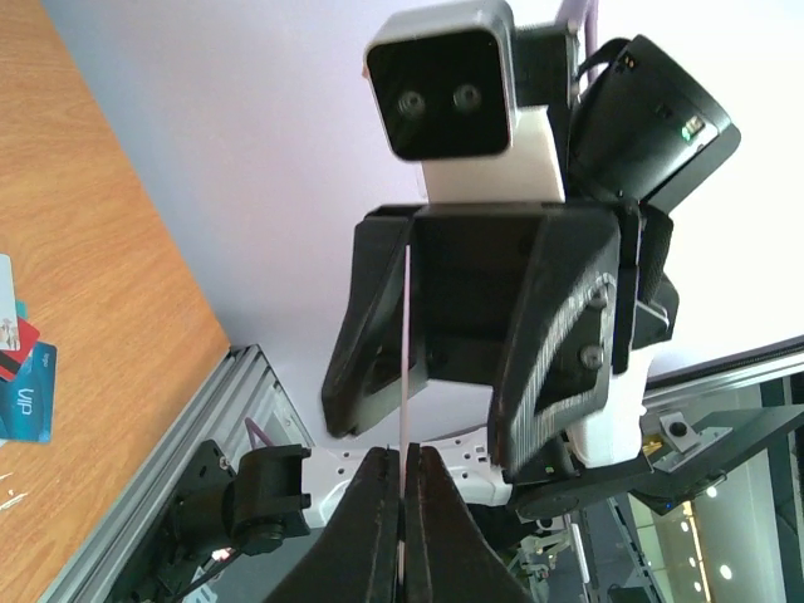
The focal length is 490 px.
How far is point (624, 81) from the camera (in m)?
0.20
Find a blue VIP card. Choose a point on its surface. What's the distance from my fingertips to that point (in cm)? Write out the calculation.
Where the fingertips would meet: pixel (401, 472), depth ~ 9.5 cm
Blue VIP card: pixel (27, 396), depth ~ 39.1 cm
Forward = object depth - fingertip depth = 39.1 - 9.5 = 29.6 cm
Right of the fingertips ~ -29.8 cm
Down from the fingertips ~ 4.5 cm
Straight-line distance = sqrt(forward**2 + right**2 + down**2) = sqrt(29.6**2 + (-29.8)**2 + 4.5**2) = 42.2 cm
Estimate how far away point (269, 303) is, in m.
0.75
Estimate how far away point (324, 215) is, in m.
0.69
